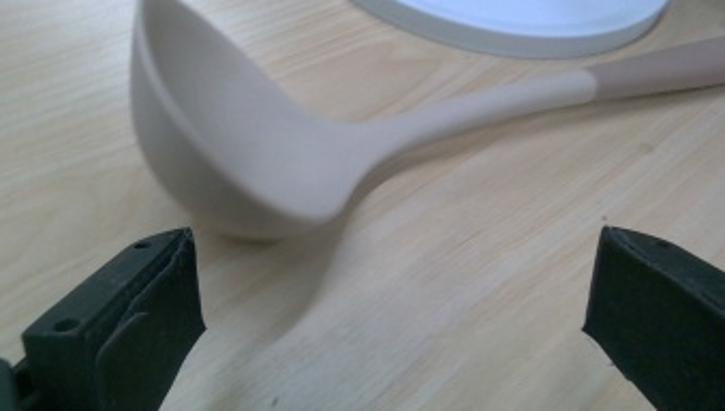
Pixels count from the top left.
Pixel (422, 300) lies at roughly 144 mm from the camera.
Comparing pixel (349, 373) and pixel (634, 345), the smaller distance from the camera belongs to pixel (634, 345).
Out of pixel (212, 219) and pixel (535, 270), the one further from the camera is pixel (535, 270).
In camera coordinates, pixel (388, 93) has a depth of 197 mm.
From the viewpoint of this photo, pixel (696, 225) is 173 mm away.
